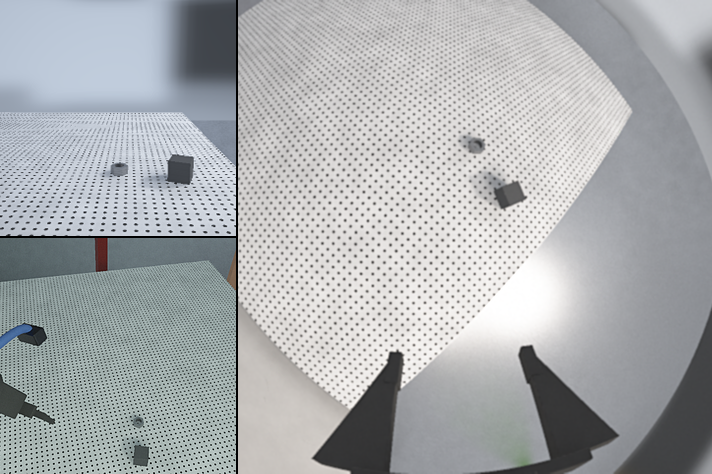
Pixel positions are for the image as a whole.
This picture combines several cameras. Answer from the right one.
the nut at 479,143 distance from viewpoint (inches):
15.6
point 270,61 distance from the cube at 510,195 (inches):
22.4
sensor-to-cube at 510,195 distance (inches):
14.8
